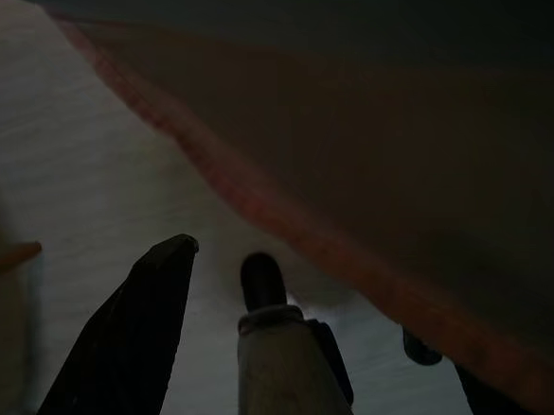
- Please report the distance between the lens and the surface at (168, 216). Answer in metres.
- 0.623 m
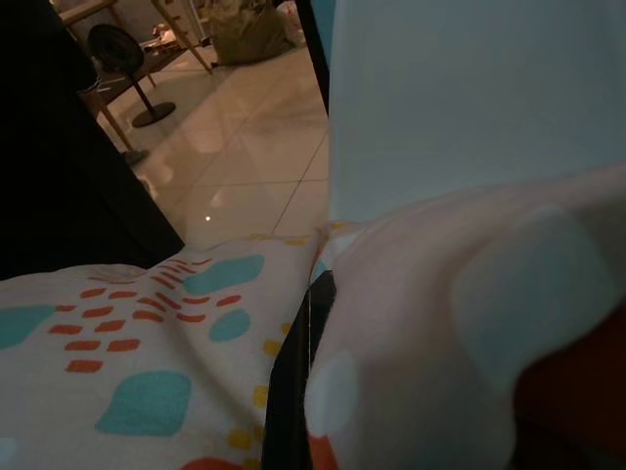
- Please report the distance between the lens and the pillow at (128, 343). Answer in metres.
- 0.097 m
